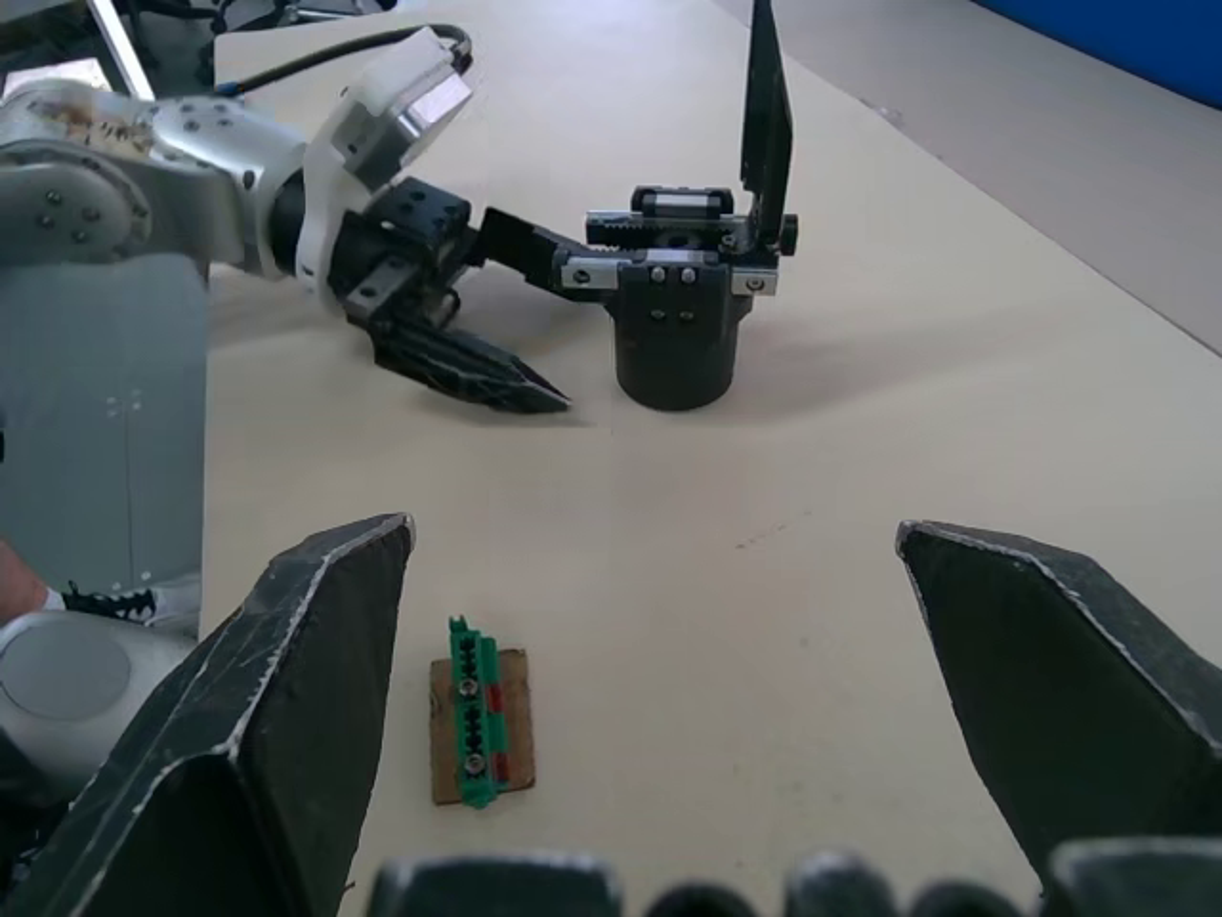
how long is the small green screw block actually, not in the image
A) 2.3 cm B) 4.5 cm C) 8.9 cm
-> B) 4.5 cm
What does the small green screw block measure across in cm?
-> 1.2 cm.
